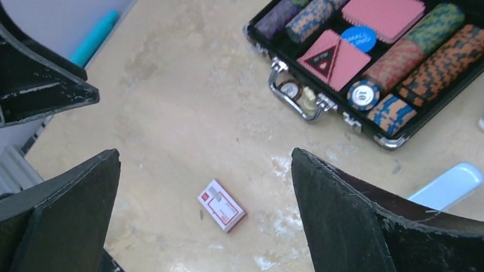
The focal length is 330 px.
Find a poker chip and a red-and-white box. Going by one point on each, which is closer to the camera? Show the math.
Poker chip: at (364, 93), depth ≈ 42.8 cm
Red-and-white box: at (216, 200), depth ≈ 47.4 cm
Compare the depths: 42.8 < 47.4
Answer: poker chip
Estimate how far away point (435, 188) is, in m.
0.338
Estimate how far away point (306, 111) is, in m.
0.475
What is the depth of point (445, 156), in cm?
38.6
